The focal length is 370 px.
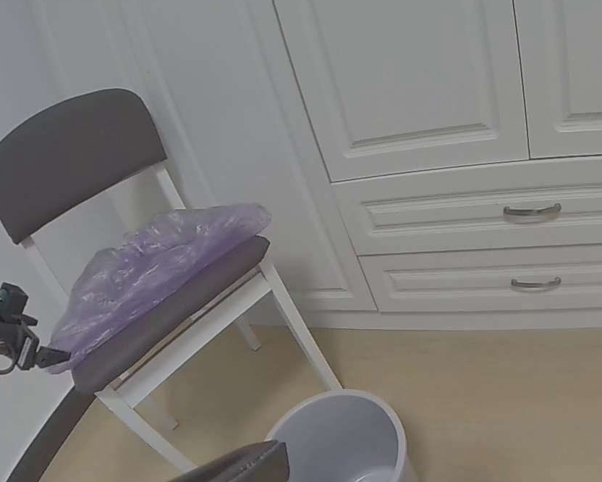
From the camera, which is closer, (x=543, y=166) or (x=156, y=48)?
(x=543, y=166)

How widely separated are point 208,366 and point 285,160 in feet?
2.310

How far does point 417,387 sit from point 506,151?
54.7cm

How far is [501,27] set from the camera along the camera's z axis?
0.469 metres

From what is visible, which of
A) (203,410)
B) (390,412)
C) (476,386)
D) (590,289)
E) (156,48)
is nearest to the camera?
(390,412)

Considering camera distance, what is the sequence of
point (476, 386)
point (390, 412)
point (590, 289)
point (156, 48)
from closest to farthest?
point (390, 412), point (590, 289), point (476, 386), point (156, 48)

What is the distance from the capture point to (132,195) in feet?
3.730

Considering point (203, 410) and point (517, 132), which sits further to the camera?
point (203, 410)

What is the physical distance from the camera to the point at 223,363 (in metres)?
1.158

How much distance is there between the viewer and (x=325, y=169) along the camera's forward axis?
2.538ft

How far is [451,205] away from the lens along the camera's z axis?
67.2 cm

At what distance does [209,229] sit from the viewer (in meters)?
0.669

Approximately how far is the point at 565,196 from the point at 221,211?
24.39 inches

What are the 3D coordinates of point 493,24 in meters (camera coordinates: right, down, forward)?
(0.265, -0.340, 0.472)

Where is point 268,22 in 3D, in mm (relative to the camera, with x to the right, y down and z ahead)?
(-82, -390, 657)

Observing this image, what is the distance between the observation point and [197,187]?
98.7cm

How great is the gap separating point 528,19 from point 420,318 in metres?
0.706

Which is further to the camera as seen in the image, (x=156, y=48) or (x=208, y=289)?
(x=156, y=48)

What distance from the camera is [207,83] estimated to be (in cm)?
79.7

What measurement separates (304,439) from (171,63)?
791mm

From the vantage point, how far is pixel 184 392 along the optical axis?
44.07 inches

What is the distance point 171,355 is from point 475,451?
56.4 centimetres

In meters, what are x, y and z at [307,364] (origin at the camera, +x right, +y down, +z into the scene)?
(0.007, 0.327, 1.003)
